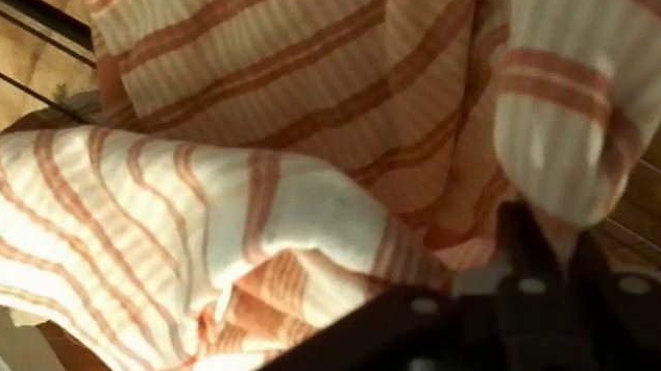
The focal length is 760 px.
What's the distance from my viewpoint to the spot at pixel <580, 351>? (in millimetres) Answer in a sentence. In this image, the depth of the spot at pixel <580, 351> is roughly 99 mm.
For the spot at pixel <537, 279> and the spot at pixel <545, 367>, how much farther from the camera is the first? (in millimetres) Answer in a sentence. The difference in camera distance, the spot at pixel <537, 279> minus the spot at pixel <545, 367>, is 30 mm.
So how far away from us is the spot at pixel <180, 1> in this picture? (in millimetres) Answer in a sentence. The spot at pixel <180, 1> appears at a camera distance of 256 mm.
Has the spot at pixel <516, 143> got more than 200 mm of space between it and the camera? no
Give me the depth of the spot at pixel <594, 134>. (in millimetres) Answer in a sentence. Measured from the camera, the spot at pixel <594, 134> is 153 mm away.
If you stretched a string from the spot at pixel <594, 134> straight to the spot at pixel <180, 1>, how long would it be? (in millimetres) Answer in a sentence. The spot at pixel <594, 134> and the spot at pixel <180, 1> sit about 154 mm from each other.
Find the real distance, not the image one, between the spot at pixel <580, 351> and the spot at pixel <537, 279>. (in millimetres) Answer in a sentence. The estimated distance from the spot at pixel <537, 279> to the spot at pixel <580, 351> is 28 mm.
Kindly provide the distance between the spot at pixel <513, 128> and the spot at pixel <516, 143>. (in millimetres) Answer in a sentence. The distance separating the spot at pixel <513, 128> and the spot at pixel <516, 143> is roughly 3 mm.
